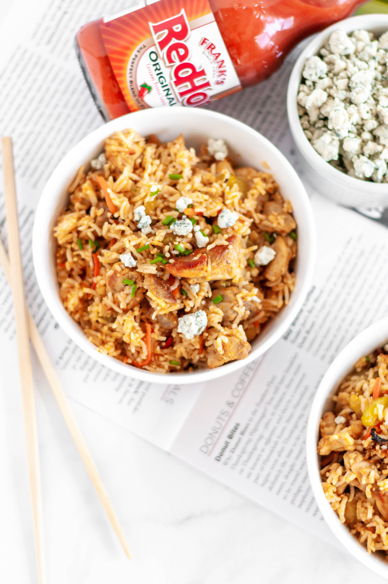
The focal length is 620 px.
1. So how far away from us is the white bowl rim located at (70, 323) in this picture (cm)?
34.8 centimeters from the camera.
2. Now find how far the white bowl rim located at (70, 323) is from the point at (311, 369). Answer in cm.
Estimated: 15.9 centimeters.
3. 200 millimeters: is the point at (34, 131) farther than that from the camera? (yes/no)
Yes
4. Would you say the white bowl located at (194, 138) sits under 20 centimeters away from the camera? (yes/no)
No
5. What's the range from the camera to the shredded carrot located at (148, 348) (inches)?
It's about 13.3 inches away.
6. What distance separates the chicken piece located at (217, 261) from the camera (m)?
0.325 meters.
